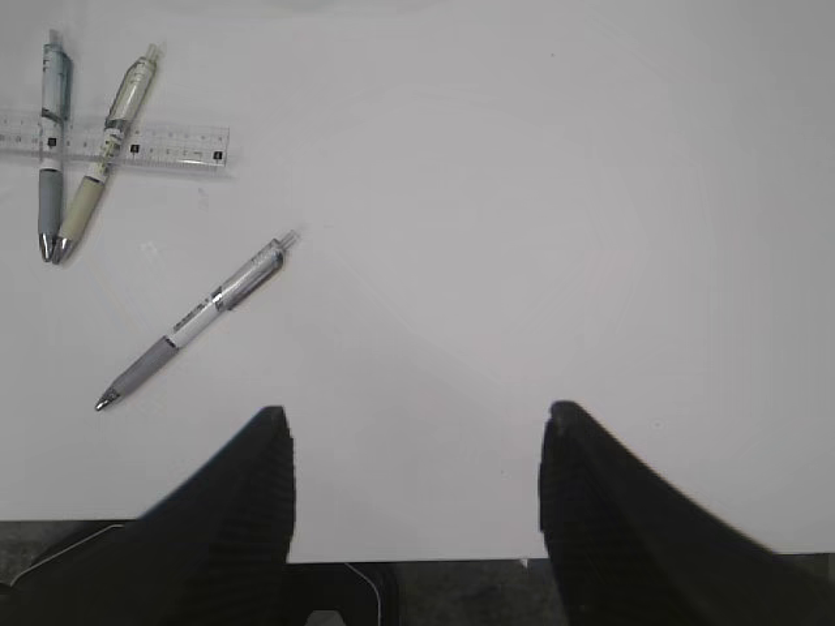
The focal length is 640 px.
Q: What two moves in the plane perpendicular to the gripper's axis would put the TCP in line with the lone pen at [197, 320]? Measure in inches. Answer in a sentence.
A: You'd move 4.8 in left and 3.9 in down.
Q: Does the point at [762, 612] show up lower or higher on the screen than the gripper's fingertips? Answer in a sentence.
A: The point at [762, 612] is lower in the picture.
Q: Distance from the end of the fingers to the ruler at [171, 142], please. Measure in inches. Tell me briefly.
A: About 13.0 in.
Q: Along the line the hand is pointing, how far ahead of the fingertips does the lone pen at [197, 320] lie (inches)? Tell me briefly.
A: Approx. 9.3 in.
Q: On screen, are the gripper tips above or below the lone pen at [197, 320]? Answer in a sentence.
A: The gripper tips appear below the lone pen at [197, 320] in the photo.
